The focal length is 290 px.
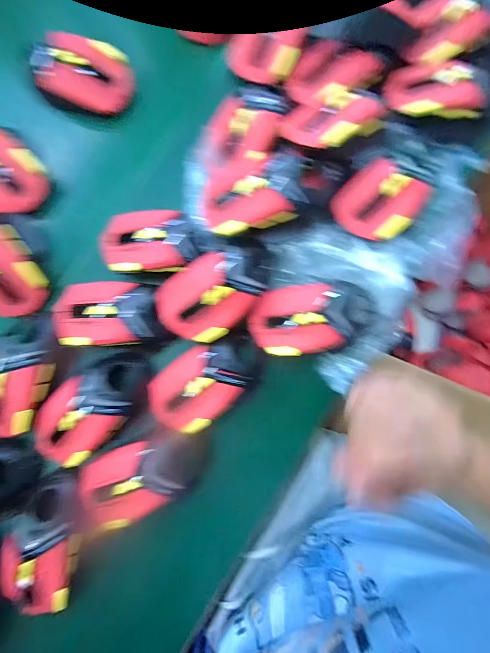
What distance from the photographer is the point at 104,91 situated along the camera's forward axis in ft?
1.022

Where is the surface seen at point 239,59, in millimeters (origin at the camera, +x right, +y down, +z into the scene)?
(-6, -279, 306)

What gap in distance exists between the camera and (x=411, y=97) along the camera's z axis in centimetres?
30.4

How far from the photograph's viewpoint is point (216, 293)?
255mm

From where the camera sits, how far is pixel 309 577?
0.964 ft

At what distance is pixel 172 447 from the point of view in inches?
10.98

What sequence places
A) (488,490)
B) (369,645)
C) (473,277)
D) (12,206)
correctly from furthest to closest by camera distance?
(473,277) → (12,206) → (488,490) → (369,645)

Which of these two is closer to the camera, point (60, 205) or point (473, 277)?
point (60, 205)

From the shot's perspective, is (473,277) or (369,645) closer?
(369,645)

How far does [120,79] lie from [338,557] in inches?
21.57

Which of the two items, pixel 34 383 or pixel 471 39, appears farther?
pixel 471 39

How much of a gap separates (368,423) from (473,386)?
464 millimetres

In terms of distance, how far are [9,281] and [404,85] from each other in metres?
0.444

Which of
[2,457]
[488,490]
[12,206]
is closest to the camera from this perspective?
[488,490]

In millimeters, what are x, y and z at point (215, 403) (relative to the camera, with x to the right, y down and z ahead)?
(-27, 71, 269)

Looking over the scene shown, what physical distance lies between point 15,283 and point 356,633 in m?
0.398

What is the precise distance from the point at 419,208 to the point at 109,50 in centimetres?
35.5

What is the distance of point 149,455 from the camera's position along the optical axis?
27.2 centimetres

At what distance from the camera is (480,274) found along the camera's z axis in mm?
578

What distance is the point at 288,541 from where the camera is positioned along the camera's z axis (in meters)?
0.347

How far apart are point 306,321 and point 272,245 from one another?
0.082 metres

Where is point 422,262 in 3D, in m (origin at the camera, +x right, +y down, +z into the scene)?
(0.173, -0.063, 0.286)

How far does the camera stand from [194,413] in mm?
274
